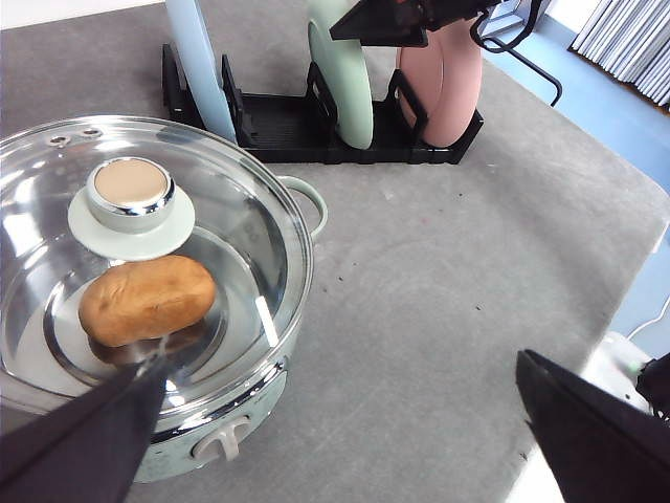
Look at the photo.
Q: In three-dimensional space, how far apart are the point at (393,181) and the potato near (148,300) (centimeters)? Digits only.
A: 39.5
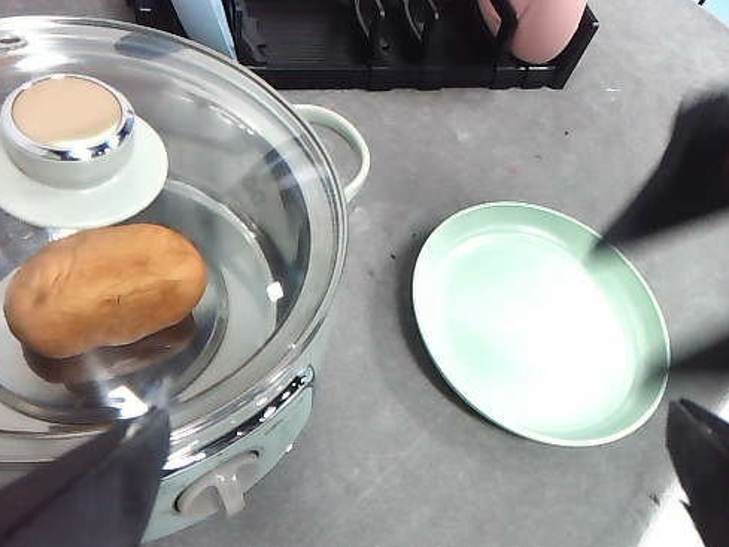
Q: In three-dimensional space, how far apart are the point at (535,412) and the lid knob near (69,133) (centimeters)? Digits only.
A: 33.8
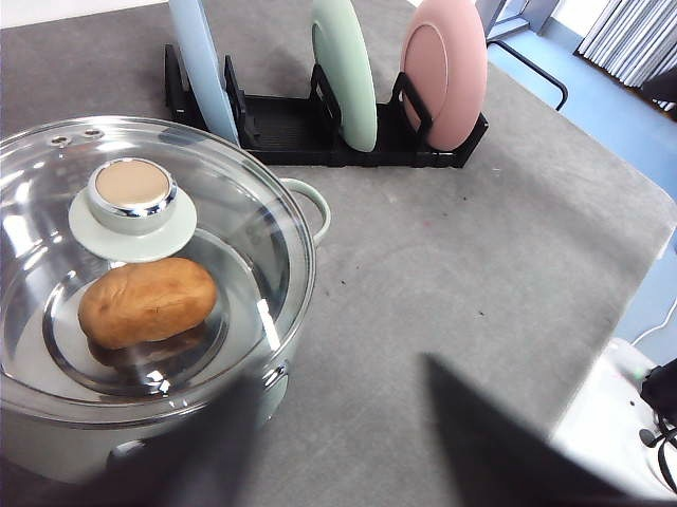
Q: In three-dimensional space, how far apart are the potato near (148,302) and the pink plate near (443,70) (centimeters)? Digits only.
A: 42.6
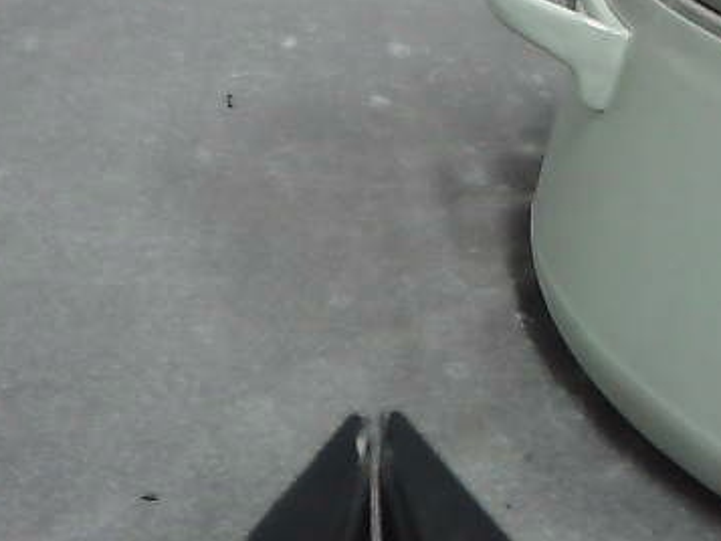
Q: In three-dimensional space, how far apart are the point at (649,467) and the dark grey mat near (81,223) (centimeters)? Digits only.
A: 23.0
